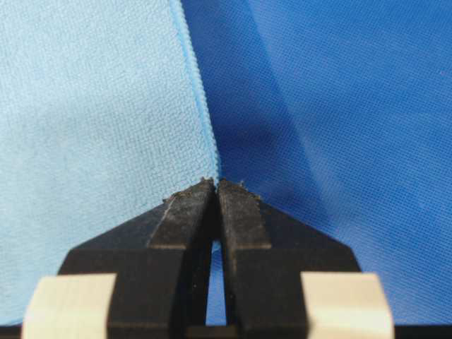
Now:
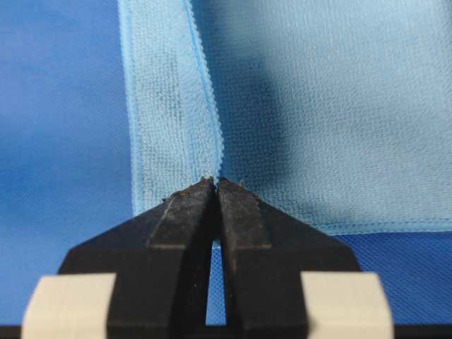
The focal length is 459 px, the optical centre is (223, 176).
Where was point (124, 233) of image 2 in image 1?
on the gripper
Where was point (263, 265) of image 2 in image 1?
on the gripper
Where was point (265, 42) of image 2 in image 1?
out of view
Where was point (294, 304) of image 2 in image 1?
on the gripper
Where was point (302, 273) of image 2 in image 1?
on the gripper
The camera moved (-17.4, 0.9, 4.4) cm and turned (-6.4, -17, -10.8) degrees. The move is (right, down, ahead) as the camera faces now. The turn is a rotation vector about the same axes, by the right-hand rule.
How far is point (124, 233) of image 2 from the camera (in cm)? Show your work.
In image 1: it moves with the camera, so can't triangulate
Depth by eye ~ 9.3 cm
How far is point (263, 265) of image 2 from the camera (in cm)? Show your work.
In image 1: it moves with the camera, so can't triangulate
Depth by eye ~ 7.9 cm
